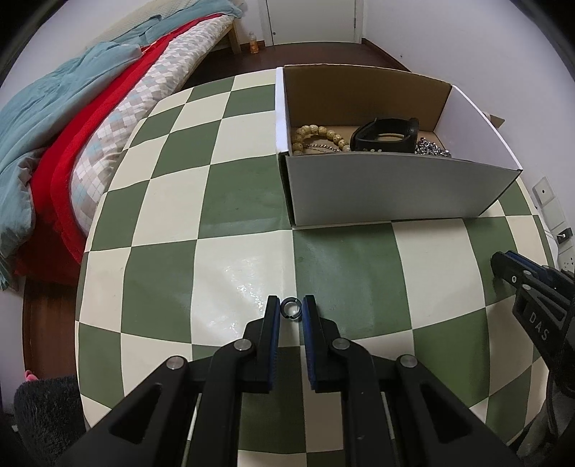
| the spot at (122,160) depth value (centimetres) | 22.4 |
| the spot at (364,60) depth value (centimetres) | 117.4 |
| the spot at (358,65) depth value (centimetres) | 13.7 |
